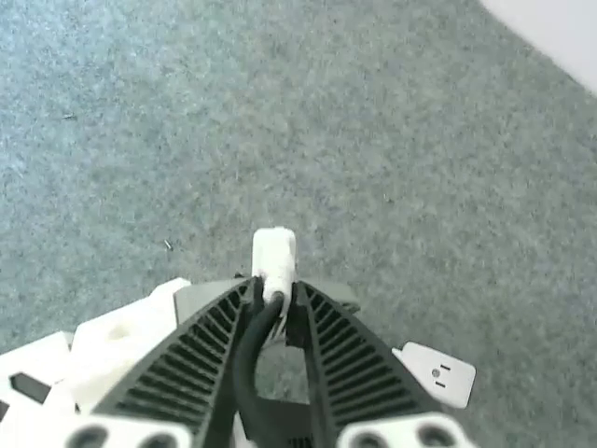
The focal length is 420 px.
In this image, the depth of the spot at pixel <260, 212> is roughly 13.5 inches.
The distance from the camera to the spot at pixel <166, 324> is 6.3 inches.
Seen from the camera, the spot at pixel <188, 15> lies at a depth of 16.1 inches.
